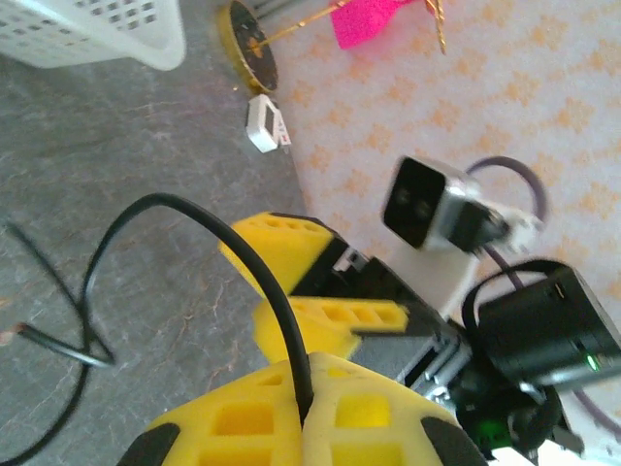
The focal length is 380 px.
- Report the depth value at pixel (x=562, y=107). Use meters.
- 0.611 m.
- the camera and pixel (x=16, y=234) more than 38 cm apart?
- No.
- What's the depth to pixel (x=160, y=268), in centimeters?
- 35.2 cm.
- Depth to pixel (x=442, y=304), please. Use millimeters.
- 189 mm.
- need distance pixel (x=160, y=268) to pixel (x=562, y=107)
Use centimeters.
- 65.2 cm.
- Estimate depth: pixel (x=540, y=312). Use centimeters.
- 20.7 cm.
